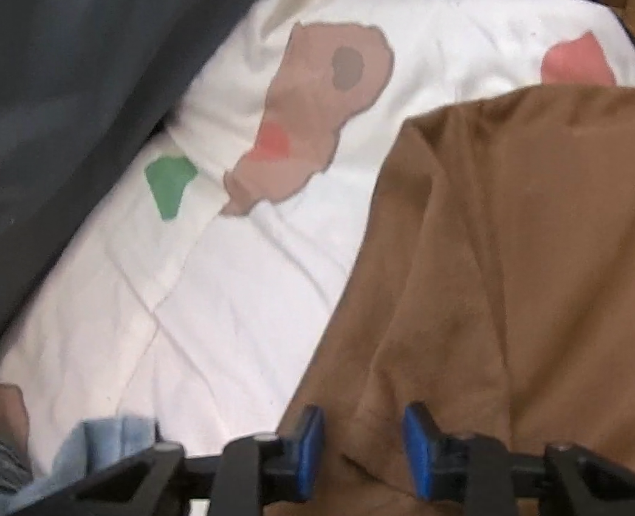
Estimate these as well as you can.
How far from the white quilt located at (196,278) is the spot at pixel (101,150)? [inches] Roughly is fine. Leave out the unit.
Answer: 5
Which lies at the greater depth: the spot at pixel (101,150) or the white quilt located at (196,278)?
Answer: spot at pixel (101,150)
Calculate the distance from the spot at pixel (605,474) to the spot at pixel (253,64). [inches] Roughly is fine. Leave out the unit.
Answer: 12
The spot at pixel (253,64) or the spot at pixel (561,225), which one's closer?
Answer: spot at pixel (561,225)
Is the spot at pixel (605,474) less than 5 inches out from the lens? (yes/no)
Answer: Yes.
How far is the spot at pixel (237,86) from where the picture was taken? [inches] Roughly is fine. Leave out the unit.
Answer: 11
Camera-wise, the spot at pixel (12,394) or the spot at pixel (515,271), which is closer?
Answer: spot at pixel (515,271)
